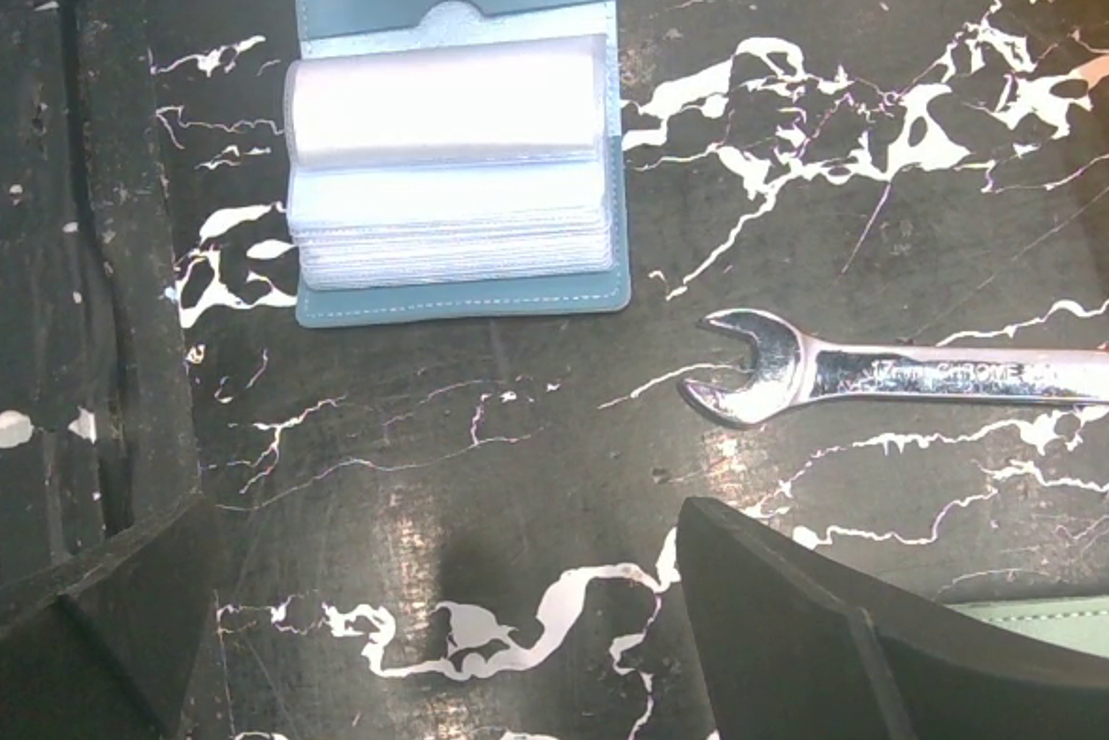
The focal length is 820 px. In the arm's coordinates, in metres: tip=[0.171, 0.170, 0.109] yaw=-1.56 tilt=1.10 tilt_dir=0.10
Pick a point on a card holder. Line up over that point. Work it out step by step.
Card holder: at (430, 157)
Spot straight below the gripper: (483, 540)
Offset right in the image ≈ -0.012 m
Offset up in the image ≈ 0.112 m
Image right, in the arm's axes = (cos(yaw), sin(yaw)) = (cos(-1.56), sin(-1.56)) = (0.011, -1.000)
Image up, in the arm's axes = (-sin(yaw), cos(yaw)) = (1.000, 0.011)
Move = offset right · image right + offset up · image up = -0.012 · (0.011, -1.000) + 0.112 · (1.000, 0.011) = (0.112, 0.013) m
New position = tip + move = (0.171, 0.170) + (0.112, 0.013) = (0.283, 0.183) m
Distance to move = √(0.112² + 0.013²) = 0.113 m
Lined up already (within 0.02 m)? 0.113 ≥ 0.02, so no
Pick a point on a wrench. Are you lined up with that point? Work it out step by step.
Wrench: at (806, 370)
Spot straight below the gripper: (483, 540)
Offset right in the image ≈ 0.094 m
Offset up in the image ≈ 0.046 m
Image right, in the arm's axes = (cos(yaw), sin(yaw)) = (cos(-1.56), sin(-1.56)) = (0.011, -1.000)
Image up, in the arm's axes = (-sin(yaw), cos(yaw)) = (1.000, 0.011)
Move = offset right · image right + offset up · image up = 0.094 · (0.011, -1.000) + 0.046 · (1.000, 0.011) = (0.047, -0.093) m
New position = tip + move = (0.171, 0.170) + (0.047, -0.093) = (0.218, 0.077) m
Distance to move = √(0.047² + (-0.093)²) = 0.104 m
Lined up (within 0.02 m)? 0.104 ≥ 0.02, so no
